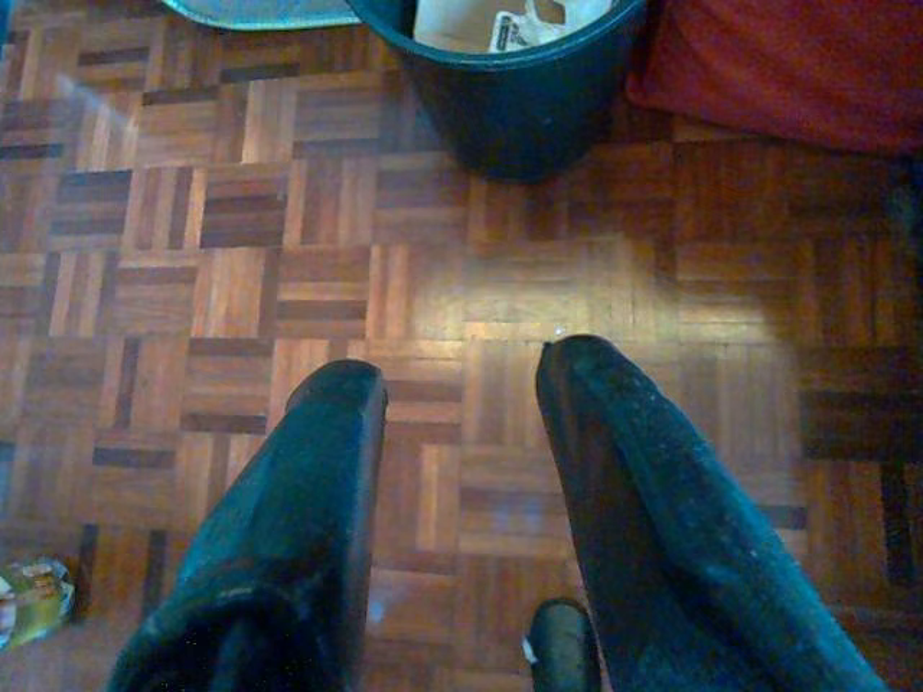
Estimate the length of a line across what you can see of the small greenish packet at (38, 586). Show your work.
Actual span ≈ 9.4 cm
Opposite edges: (38, 558), (38, 637)
Span in the image = 637 − 558 = 79 px
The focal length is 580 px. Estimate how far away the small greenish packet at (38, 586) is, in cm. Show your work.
Depth = focal length × actual span ÷ span in the image = 580 × 9.4 ÷ 79 = 69.0 cm
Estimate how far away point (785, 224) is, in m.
0.681
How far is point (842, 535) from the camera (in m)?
0.629
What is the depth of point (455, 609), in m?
0.687
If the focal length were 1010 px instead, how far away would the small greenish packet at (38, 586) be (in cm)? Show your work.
Depth = focal length × actual span ÷ span in the image = 1010 × 9.4 ÷ 79 = 120.2 cm
